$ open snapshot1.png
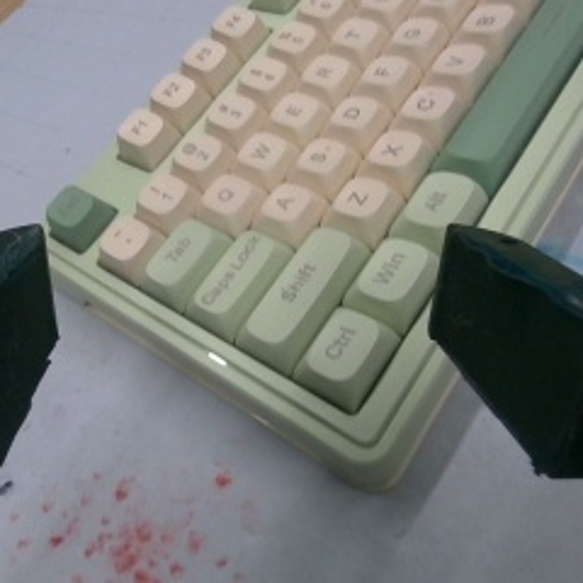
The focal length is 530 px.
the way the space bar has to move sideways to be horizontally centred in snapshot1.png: left.
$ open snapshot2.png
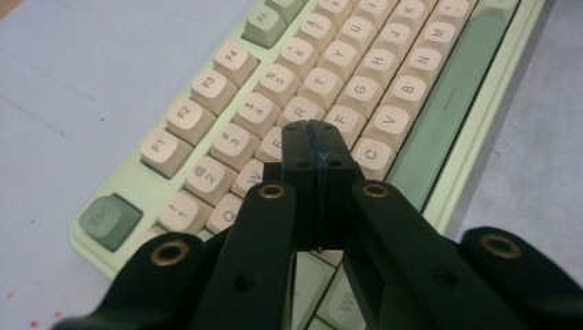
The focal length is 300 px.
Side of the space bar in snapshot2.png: right.
